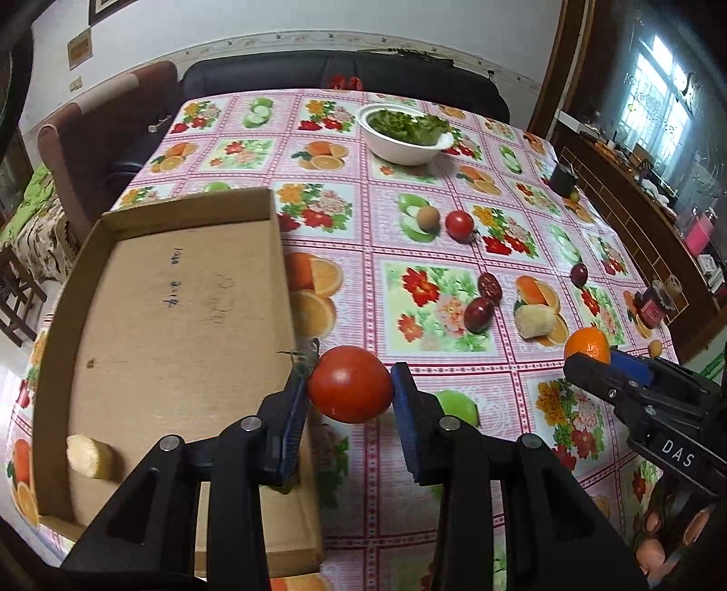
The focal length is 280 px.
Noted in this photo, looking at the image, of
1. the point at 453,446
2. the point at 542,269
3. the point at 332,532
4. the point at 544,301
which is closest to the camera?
the point at 453,446

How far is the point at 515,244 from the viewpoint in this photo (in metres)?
0.301

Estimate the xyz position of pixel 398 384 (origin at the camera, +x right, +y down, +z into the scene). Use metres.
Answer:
(0.019, 0.034, 0.105)

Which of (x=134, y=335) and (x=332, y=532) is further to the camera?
(x=134, y=335)

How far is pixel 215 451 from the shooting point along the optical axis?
6.3 cm

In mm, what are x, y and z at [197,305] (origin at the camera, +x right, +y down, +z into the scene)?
(-121, 6, 200)

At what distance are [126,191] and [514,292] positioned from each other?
1.733 ft

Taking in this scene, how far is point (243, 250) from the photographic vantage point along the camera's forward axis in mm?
244

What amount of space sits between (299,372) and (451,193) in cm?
32.9

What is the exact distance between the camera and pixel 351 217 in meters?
0.290

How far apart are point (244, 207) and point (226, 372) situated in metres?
0.165

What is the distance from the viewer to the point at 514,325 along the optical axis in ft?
0.748

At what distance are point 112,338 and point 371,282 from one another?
0.759ft

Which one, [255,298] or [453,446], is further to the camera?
[255,298]

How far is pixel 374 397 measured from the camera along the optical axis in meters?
0.101

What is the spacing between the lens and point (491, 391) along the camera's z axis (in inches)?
7.40

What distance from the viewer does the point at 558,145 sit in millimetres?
990

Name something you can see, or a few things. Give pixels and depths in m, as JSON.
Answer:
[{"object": "open cardboard box", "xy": [177, 318], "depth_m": 0.190}, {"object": "tablecloth", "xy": [455, 350], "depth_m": 0.208}, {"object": "red tomato", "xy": [350, 383], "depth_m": 0.099}]
